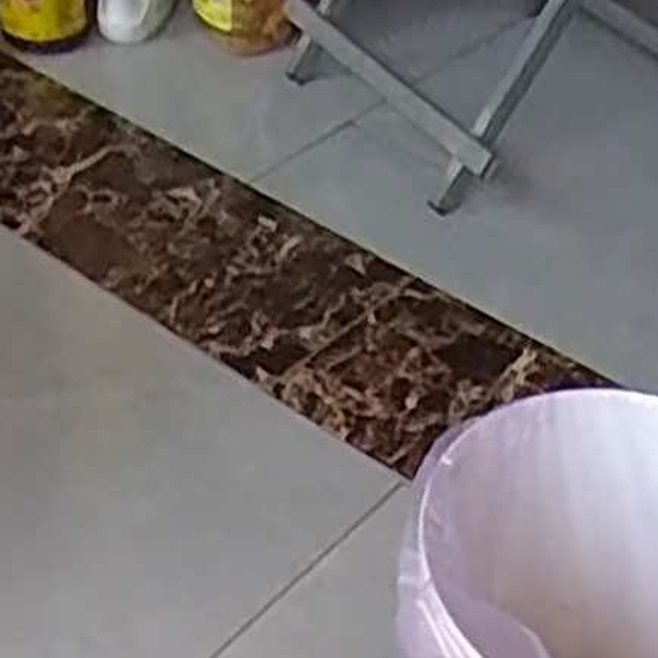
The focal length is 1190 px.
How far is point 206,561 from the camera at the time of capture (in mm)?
957

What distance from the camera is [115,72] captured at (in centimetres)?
151.4

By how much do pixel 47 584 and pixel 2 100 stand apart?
0.72 meters

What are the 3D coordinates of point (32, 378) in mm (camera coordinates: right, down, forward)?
(-272, 46, 1092)

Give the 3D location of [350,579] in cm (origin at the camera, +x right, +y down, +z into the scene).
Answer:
(1.8, 20.1, 93.8)

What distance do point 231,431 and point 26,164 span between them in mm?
476

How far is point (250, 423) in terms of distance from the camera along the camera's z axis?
108.0 cm

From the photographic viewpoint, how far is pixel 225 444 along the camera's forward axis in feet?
3.47

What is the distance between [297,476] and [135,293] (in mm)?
288

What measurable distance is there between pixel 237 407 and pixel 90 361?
5.80 inches

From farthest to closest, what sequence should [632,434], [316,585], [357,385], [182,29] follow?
[182,29] > [357,385] > [316,585] > [632,434]

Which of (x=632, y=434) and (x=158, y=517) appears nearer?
(x=632, y=434)

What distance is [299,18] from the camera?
1496mm

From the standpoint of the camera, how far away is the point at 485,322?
1201 millimetres

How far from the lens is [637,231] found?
1406 millimetres

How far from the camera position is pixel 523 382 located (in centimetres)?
114.6

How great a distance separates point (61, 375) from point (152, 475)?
0.15m

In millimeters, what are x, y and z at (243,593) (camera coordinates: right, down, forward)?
(-68, 209, 924)

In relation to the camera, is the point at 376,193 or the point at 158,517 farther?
the point at 376,193

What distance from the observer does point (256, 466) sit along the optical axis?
1.04 metres

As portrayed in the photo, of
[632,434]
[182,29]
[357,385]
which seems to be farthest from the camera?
[182,29]

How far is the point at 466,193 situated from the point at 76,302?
1.420 feet

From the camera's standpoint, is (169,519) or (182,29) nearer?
(169,519)
